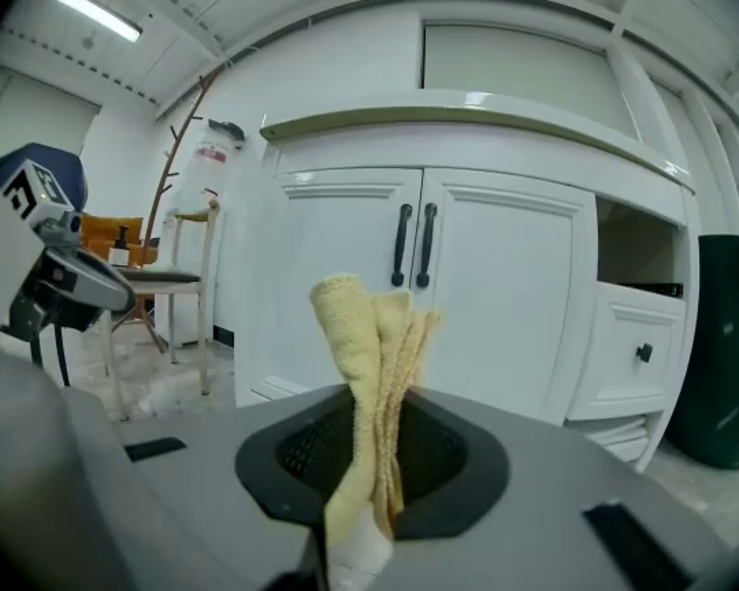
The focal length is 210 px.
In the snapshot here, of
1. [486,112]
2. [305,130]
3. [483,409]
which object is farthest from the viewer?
[305,130]

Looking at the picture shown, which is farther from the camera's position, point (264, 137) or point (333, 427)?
point (264, 137)

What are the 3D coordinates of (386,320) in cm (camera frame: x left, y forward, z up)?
(-0.8, 9.7, -1.2)

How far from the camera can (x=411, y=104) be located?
256 millimetres

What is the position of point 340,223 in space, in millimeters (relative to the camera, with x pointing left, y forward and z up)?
(50, 333, 120)

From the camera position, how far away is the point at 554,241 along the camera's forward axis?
9.29 inches

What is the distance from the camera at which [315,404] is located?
0.267ft

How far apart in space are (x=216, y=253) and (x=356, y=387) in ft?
4.566

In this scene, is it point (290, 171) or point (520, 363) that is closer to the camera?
point (520, 363)

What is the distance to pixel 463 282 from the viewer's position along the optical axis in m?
0.281

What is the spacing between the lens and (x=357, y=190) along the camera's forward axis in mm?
320

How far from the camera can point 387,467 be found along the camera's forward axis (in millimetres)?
89

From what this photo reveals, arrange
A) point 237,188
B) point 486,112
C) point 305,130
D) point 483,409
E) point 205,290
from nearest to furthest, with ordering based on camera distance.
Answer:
point 483,409 → point 486,112 → point 305,130 → point 205,290 → point 237,188

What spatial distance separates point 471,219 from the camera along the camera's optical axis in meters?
0.273

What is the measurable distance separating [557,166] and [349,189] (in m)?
0.352

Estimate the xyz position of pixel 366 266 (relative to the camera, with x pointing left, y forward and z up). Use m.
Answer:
(0.006, 0.322, 0.046)

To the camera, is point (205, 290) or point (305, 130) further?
point (205, 290)

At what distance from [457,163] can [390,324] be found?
308 millimetres

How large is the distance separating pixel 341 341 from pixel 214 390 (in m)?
0.897

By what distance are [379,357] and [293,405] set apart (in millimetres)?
43

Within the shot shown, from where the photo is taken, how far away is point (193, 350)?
963 millimetres

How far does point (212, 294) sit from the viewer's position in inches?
44.09

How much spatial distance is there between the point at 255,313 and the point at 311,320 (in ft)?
0.429
